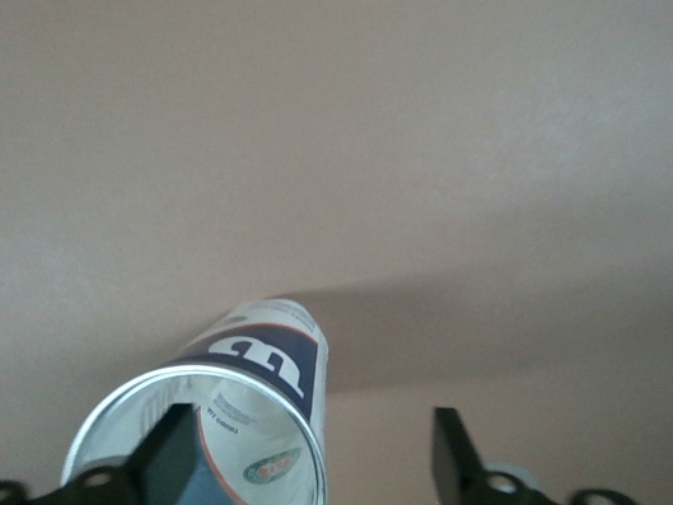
- For this photo, is the surface at column 314, row 499 or the surface at column 222, row 144 closer to the camera?
- the surface at column 314, row 499
- Tell me the distance between the camera and the surface at column 452, row 104.
- 34.7 cm
- Along the viewing direction, how far away is the surface at column 148, row 48?
- 34.4 cm
- Is the surface at column 452, row 442 out past 21 cm from the camera? Answer yes or no.
- no
- Compute the depth of the surface at column 139, row 61 in camera coordinates.
- 34.4 cm
- Please report the distance between the lens and the surface at column 143, row 285.
- 34.7 cm
- I want to know how far the surface at column 139, row 61 is from the surface at column 148, row 48.
- 1.1 cm
